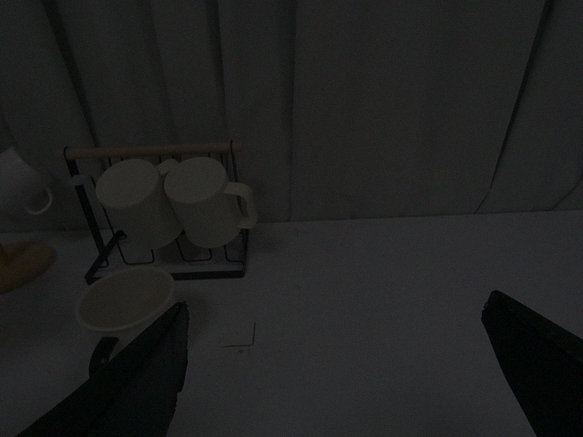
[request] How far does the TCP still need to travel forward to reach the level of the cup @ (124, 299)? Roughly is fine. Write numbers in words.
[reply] nine inches
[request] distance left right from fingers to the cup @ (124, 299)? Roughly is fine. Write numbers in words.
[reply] left: eight inches
